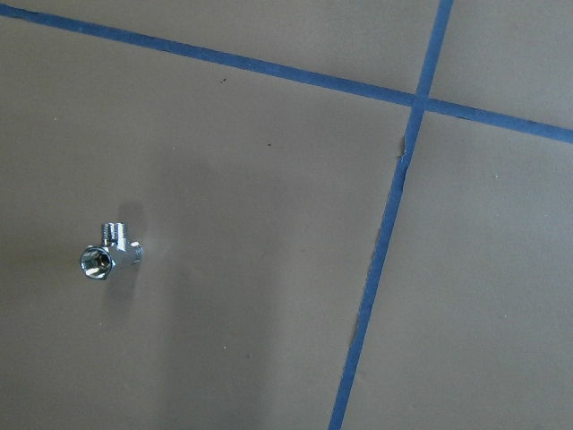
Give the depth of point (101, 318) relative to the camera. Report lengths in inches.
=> roughly 14.1 in
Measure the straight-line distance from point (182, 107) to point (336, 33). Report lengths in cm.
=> roughly 14.0 cm
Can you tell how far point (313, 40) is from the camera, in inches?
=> roughly 13.2 in
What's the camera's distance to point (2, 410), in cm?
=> roughly 37.0 cm
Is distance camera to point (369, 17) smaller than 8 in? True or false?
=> false
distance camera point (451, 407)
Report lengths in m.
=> roughly 0.342 m
